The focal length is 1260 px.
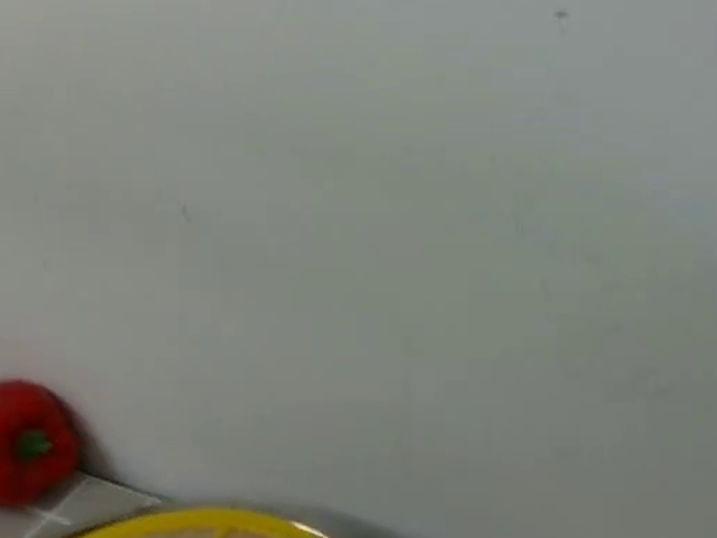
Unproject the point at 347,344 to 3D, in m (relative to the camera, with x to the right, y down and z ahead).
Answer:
(-0.006, 0.042, 0.718)

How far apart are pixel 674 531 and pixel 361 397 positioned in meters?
0.194

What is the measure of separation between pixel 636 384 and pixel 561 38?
19.0cm

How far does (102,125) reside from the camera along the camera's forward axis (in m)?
0.713

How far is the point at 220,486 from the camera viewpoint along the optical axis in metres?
0.849

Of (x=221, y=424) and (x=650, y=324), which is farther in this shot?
(x=221, y=424)

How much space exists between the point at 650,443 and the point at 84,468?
0.426 m

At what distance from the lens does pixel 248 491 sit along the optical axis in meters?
0.837

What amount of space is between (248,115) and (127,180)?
0.336 feet

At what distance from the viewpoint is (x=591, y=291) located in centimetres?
61.5

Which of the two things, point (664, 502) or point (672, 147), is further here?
point (664, 502)

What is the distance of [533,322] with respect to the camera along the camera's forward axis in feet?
2.112

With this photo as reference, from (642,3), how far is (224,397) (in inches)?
15.27

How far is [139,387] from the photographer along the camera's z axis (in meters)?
0.828

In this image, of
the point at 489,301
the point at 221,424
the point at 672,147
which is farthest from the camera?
the point at 221,424

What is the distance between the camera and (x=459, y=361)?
68.5cm

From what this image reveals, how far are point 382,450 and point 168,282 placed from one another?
0.157 metres

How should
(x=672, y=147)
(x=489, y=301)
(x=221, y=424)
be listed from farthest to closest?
(x=221, y=424), (x=489, y=301), (x=672, y=147)

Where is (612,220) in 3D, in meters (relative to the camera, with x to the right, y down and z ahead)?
(0.118, -0.023, 0.586)

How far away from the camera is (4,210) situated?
79.0 cm

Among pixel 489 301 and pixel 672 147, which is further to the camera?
pixel 489 301

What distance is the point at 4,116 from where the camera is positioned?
74.4cm

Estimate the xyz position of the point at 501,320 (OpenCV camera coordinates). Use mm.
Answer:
(73, 27, 654)
